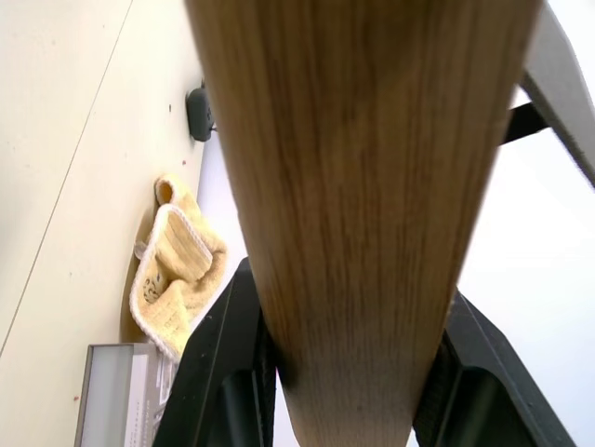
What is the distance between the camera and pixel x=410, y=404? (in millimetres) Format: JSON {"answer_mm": 68}
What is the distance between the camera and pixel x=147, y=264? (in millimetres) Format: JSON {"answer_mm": 348}
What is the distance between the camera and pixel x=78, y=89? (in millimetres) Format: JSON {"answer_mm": 265}
